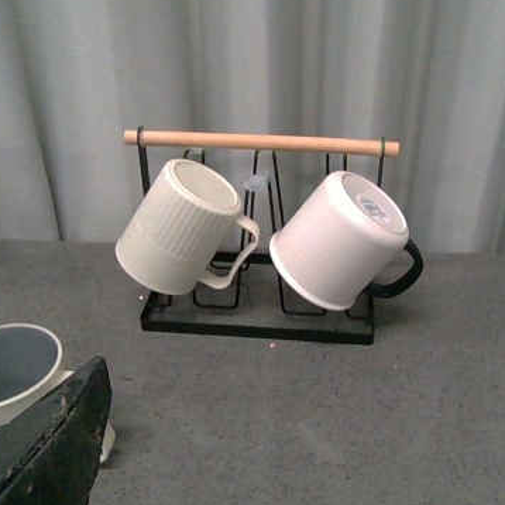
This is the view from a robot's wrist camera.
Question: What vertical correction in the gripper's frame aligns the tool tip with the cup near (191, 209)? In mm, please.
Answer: 134 down

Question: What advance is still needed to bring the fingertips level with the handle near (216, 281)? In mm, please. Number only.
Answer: 361

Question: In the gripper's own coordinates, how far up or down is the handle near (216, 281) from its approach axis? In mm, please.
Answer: 222 down

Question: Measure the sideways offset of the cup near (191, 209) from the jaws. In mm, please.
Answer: 85 left

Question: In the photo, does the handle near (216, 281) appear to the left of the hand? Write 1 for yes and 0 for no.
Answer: 1

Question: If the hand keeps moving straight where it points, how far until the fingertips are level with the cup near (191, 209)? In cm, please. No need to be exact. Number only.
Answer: 33

